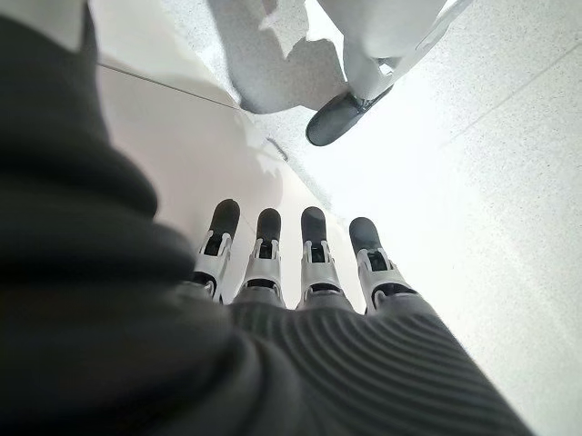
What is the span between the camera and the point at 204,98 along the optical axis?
0.292m

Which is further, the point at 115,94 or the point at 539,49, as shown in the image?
the point at 539,49

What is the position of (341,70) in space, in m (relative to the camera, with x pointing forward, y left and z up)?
(0.479, -0.130, 0.267)

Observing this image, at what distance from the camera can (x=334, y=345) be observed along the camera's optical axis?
0.061 meters

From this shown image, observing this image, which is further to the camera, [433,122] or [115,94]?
[433,122]

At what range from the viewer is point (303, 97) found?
0.500 m

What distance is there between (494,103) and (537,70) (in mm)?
80

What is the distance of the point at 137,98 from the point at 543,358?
86.4 cm

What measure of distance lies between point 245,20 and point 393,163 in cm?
37.5

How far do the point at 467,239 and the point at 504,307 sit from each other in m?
0.172

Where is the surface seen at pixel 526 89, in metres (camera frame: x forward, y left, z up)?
(0.443, -0.435, 0.221)

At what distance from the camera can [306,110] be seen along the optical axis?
0.506 metres

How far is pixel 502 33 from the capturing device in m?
0.427

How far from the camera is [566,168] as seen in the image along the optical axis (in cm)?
46.6

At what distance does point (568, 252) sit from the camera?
502mm

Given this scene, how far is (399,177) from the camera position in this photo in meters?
0.515

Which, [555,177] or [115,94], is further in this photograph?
[555,177]

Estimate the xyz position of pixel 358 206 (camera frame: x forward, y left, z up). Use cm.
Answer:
(54.1, -18.2, 2.8)

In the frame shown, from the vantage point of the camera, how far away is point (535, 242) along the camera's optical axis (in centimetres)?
50.7

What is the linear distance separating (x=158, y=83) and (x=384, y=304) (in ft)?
0.726

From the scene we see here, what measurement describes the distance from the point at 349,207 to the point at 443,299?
0.915 feet
